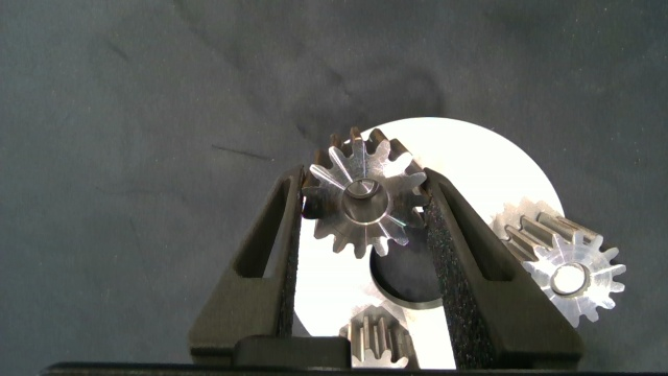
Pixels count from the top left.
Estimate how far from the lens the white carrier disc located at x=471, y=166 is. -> About 15.4 centimetres from the camera.
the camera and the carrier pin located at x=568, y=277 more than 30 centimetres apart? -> no
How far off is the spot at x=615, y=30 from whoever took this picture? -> Estimated at 14.7 centimetres.
